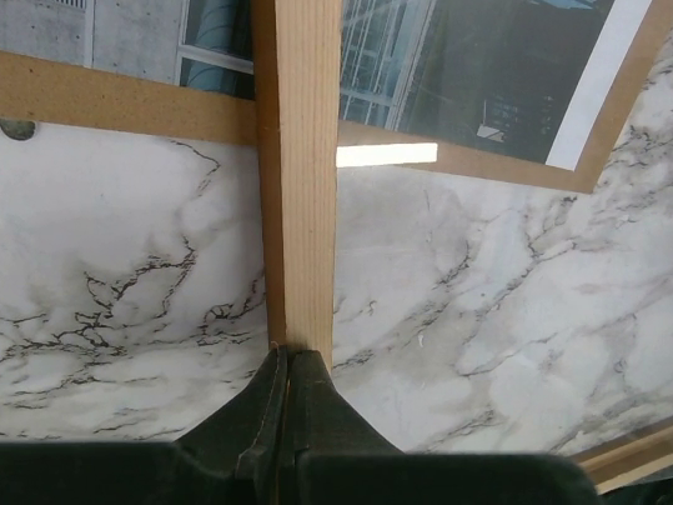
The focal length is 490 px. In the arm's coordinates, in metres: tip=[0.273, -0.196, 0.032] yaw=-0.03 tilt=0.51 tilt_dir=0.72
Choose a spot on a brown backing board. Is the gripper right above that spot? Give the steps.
Brown backing board: pixel (15, 85)
Spot straight below the gripper: (274, 327)
Gap right in the picture ≈ -0.055 m
Gap up in the picture ≈ 0.079 m
Picture right, in the arm's axes = (cos(yaw), sin(yaw)) = (cos(-0.03), sin(-0.03)) = (1.000, -0.030)
Picture up, in the arm's axes = (-sin(yaw), cos(yaw)) = (0.030, 1.000)
Move = gap right · picture right + gap up · picture up = -0.055 · (1.000, -0.030) + 0.079 · (0.030, 1.000) = (-0.053, 0.081) m
Goal = tip + move = (0.273, -0.196) + (-0.053, 0.081) = (0.220, -0.115) m
Distance to move = √((-0.053)² + 0.081²) = 0.097 m
Lined up (within 0.02 m)? 0.097 ≥ 0.02, so no
